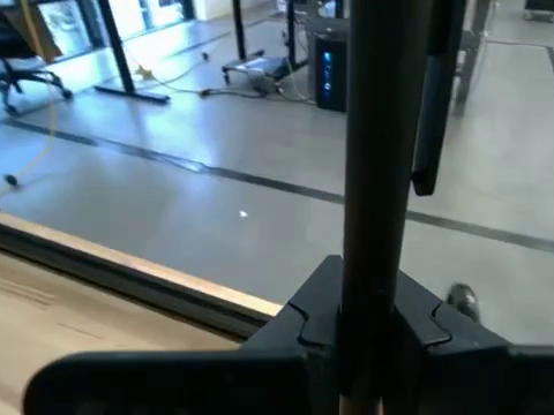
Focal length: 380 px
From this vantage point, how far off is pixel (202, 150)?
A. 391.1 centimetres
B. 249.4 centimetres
B
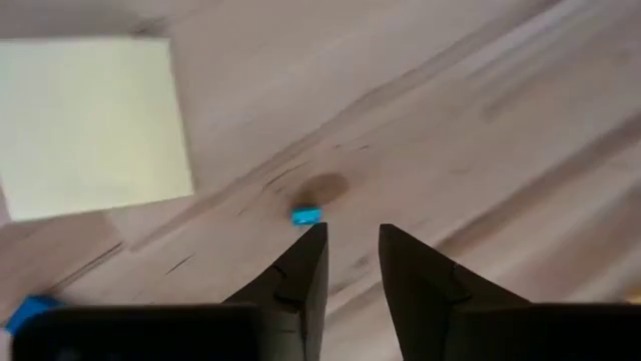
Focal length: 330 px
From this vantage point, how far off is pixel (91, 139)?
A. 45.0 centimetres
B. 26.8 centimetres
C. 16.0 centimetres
C
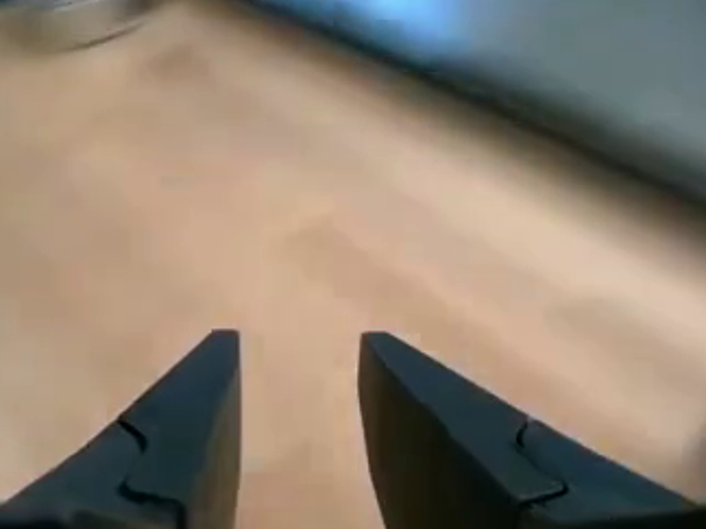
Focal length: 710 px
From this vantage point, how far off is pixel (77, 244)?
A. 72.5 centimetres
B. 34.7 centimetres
B
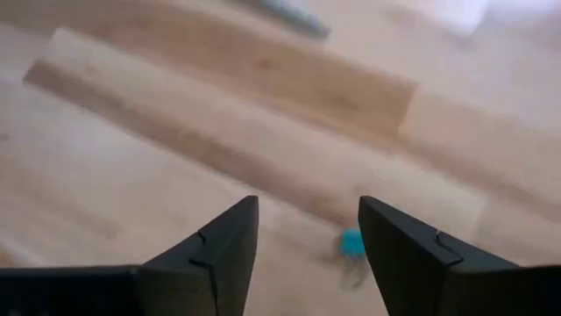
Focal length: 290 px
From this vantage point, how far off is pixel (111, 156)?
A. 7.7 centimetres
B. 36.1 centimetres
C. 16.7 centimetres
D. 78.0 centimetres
C
